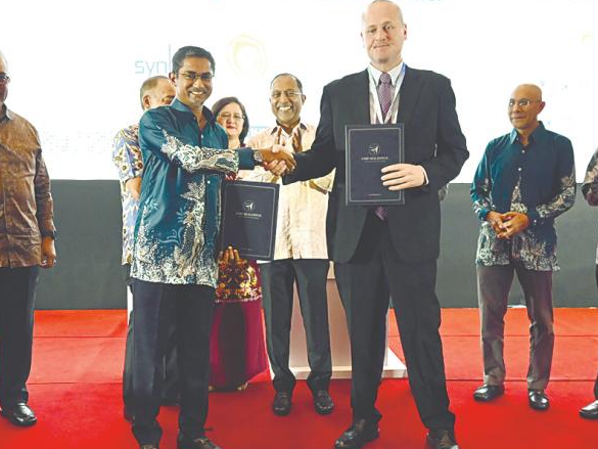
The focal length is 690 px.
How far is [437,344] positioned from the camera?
2.71 metres

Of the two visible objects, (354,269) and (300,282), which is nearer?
(354,269)

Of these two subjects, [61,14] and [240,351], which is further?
[61,14]

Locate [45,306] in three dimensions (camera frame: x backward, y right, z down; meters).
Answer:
(-5.86, -2.12, 0.68)

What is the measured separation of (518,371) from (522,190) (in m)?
1.31

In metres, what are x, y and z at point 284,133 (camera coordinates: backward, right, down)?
(-3.46, -0.07, -0.46)

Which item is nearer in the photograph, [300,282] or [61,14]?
[300,282]

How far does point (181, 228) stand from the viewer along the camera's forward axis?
252 centimetres

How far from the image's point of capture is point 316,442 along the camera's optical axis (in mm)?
2966

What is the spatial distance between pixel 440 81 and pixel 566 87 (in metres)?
3.40

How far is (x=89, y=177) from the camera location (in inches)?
218

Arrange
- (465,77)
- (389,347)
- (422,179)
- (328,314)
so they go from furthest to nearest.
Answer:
(465,77) → (389,347) → (328,314) → (422,179)

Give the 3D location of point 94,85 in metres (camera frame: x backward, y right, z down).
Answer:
(-5.38, -1.59, -1.08)

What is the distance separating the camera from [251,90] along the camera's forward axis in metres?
5.43

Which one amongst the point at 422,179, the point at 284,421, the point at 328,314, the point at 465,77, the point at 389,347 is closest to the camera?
the point at 422,179

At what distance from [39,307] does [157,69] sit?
7.35 feet

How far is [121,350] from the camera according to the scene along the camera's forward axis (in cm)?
463

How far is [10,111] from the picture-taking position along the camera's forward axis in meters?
3.14

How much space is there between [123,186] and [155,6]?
2422mm

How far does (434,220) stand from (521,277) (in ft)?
3.27

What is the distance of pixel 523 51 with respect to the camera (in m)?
5.57

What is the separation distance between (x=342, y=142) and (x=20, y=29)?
369cm

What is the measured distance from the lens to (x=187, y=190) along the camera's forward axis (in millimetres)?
2524
